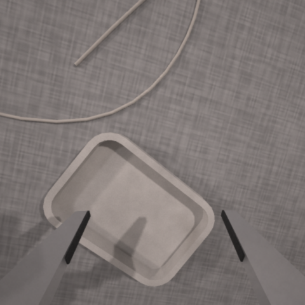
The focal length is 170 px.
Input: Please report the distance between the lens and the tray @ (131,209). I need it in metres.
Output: ~0.188 metres.
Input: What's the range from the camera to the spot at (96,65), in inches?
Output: ~6.9 inches.
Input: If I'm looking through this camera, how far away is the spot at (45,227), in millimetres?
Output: ~190 millimetres.
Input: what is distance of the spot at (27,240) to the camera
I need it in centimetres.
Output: ~19.1 centimetres.
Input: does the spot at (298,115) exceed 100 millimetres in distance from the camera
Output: Yep.
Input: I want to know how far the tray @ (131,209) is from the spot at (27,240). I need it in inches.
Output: ~4.5 inches.
